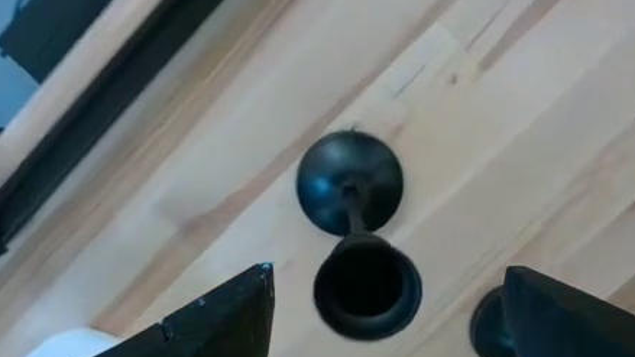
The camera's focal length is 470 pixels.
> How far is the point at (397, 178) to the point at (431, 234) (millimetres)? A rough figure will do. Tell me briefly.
Estimated: 48 mm.
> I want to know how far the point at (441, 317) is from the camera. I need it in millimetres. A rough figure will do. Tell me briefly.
I'd estimate 321 mm.
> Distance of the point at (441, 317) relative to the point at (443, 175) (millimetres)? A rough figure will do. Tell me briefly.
Looks like 102 mm.
